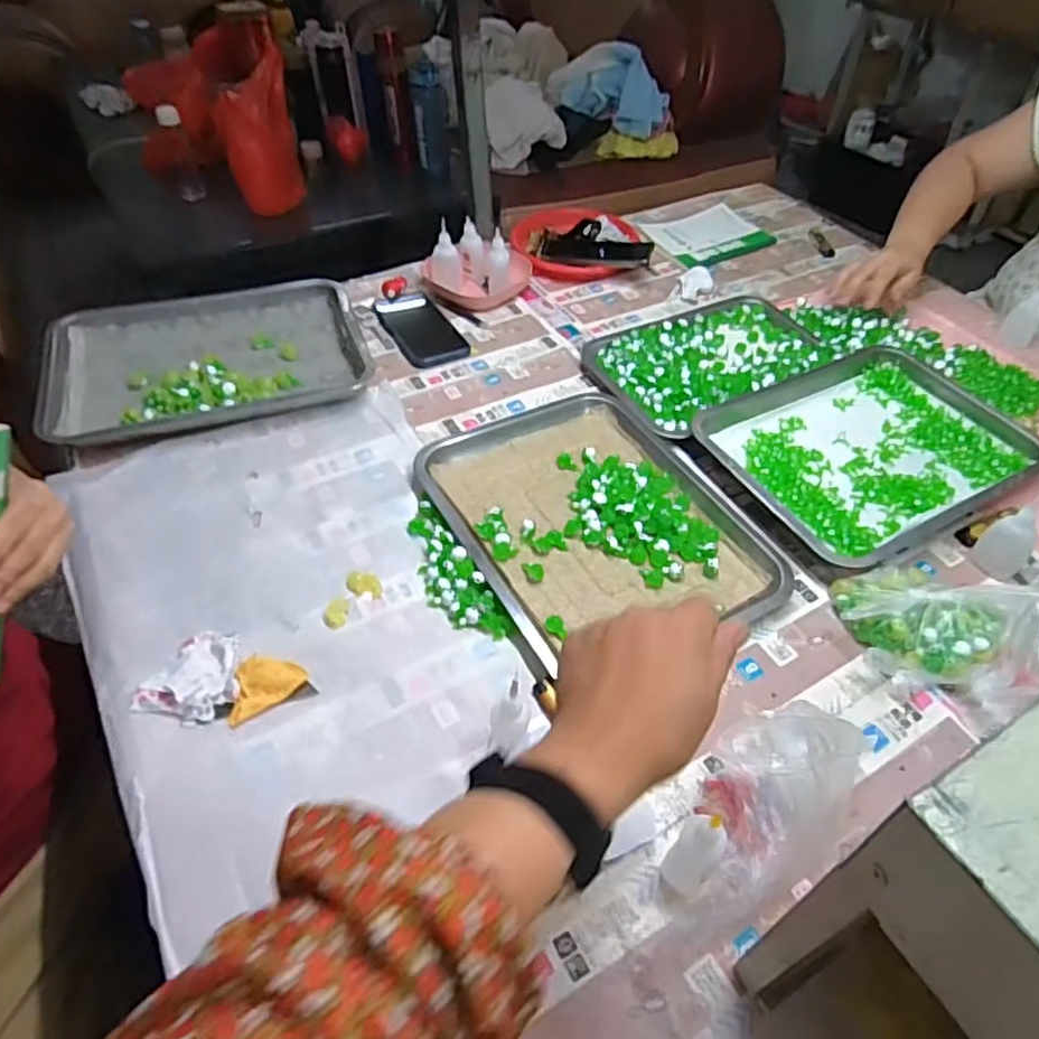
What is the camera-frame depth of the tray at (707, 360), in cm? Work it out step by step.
Edges: (582, 352), (832, 358)
True size across the view ≈ 32.6 cm
Size in pixels = √((832 - 582)² + (358 - 352)²) = 250 px
Focal length ≈ 700 px
Distance from the camera = focal length · true size / size in pixels = 700 · 32.6 / 250 = 91.3 cm
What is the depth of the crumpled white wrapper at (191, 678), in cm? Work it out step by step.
Edges: (134, 692), (237, 692)
True size across the view ≈ 8.5 cm
Size in pixels = 237 - 134 = 103 px
Distance from the camera = focal length · true size / size in pixels = 700 · 8.5 / 103 = 57.8 cm
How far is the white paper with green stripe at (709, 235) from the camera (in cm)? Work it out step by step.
Edges: (643, 229), (776, 241)
True size across the view ≈ 22.0 cm
Size in pixels = √((776 - 643)² + (241 - 229)²) = 134 px
Distance from the camera = focal length · true size / size in pixels = 700 · 22.0 / 134 = 114.9 cm
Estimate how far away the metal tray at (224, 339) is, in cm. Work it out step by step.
Edges: (36, 392), (362, 336)
True size across the view ≈ 40.6 cm
Size in pixels = √((362 - 36)² + (392 - 336)²) = 331 px
Distance from the camera = focal length · true size / size in pixels = 700 · 40.6 / 331 = 85.9 cm
